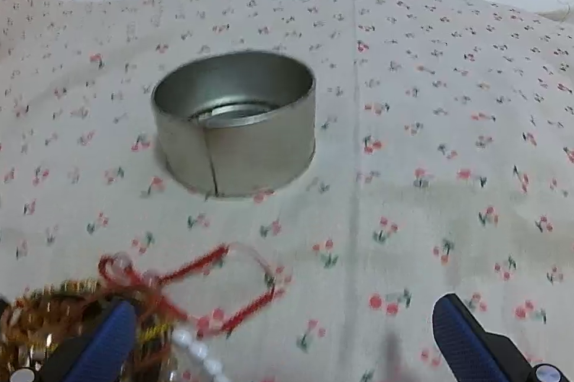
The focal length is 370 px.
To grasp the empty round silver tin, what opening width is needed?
9.1 cm.
